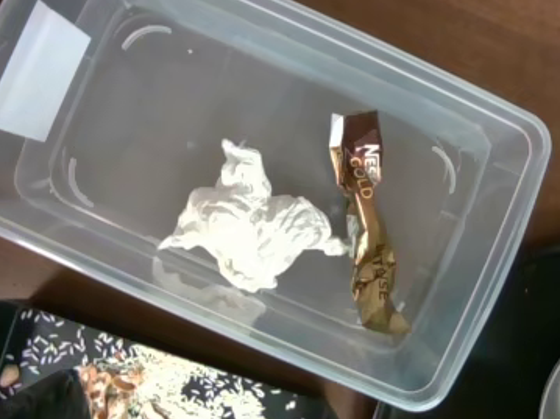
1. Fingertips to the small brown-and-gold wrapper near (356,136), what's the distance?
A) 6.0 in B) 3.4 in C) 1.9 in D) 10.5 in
D) 10.5 in
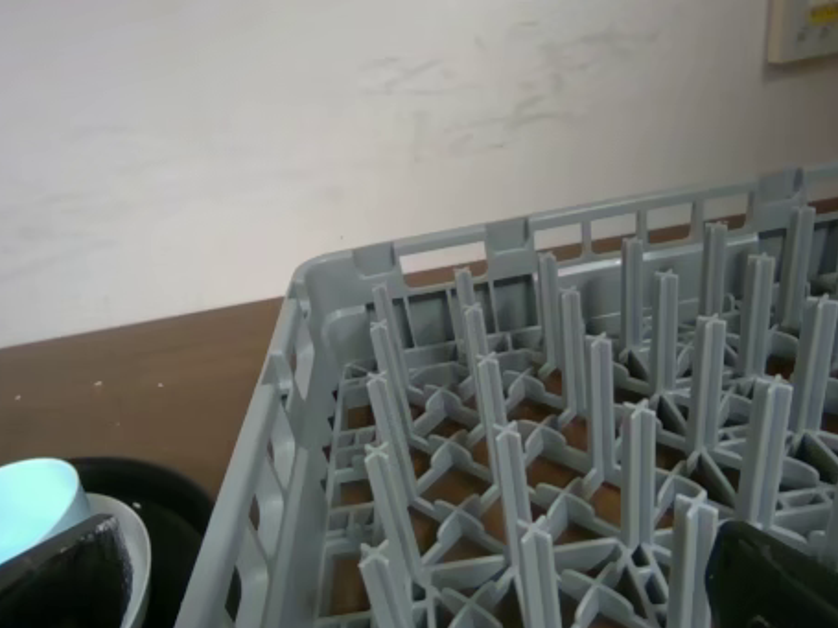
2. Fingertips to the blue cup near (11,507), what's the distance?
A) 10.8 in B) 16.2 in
A) 10.8 in
